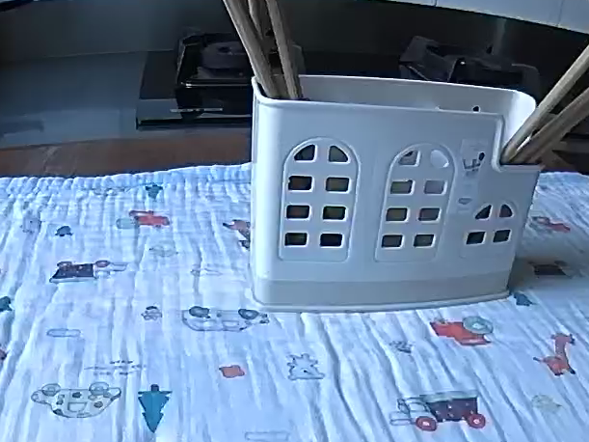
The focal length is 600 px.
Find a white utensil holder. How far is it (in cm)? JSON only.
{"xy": [385, 196], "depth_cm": 36.1}
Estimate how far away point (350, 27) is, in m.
1.134
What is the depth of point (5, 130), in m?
0.676
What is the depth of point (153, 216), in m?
0.488
